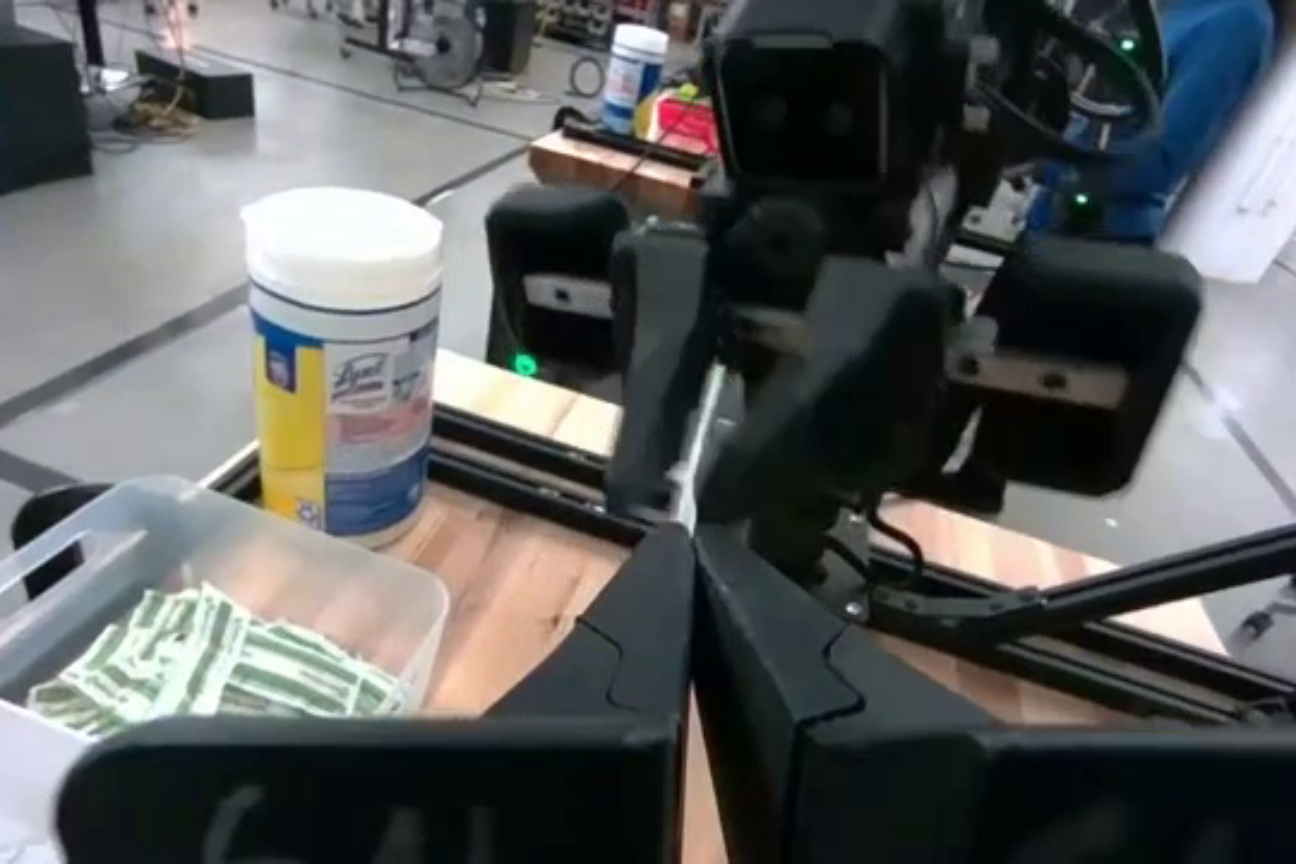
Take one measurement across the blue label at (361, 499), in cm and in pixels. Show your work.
Real size ≈ 6.5 cm
Edge pixels: (324, 511), (423, 481)
Apparent size = √((423 − 324)² + (511 − 481)²) = 103 px
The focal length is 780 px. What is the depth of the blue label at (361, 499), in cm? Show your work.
Distance = focal length × real size ÷ apparent size = 780 × 6.5 ÷ 103 = 49.2 cm
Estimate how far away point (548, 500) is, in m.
0.572
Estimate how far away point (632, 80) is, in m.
1.638
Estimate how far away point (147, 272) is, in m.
2.485
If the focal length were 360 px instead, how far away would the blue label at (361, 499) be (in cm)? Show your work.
Distance = focal length × real size ÷ apparent size = 360 × 6.5 ÷ 103 = 22.7 cm
